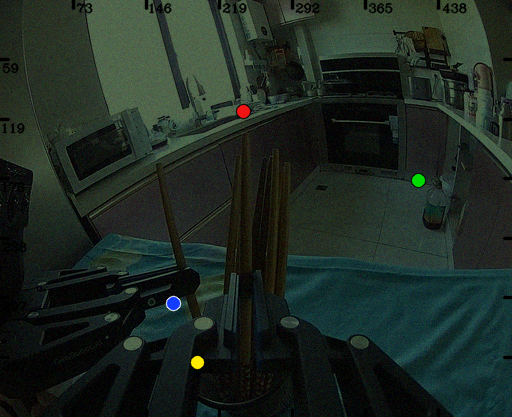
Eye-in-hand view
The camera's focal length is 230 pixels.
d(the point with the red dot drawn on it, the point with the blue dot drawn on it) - 5.5 feet
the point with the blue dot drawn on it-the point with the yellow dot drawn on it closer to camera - The point with the yellow dot drawn on it
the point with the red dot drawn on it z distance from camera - 5.6 feet
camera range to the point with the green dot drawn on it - 5.9 feet
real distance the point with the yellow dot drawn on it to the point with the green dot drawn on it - 7.8 feet
